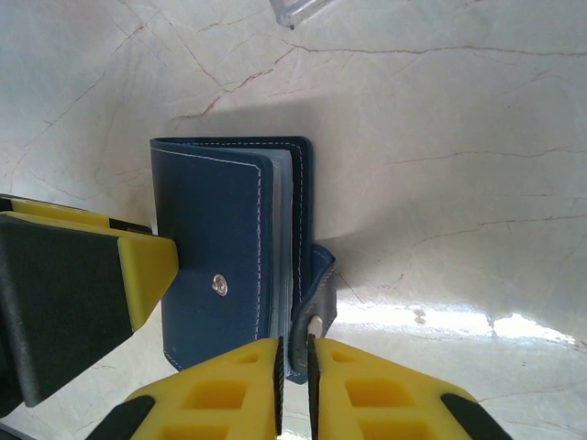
- Determine the left-right offset of the card holder seen at (213, 182) from the fingertips. Answer in cm.
= 3.0 to the left
- Along the approach vector, what's the offset from the TCP to the card holder seen at (213, 182)? Answer in cm. Number only.
= 5.8
- From the camera's perspective on the wrist, up or down to point at the card holder seen at (213, 182)?
= up
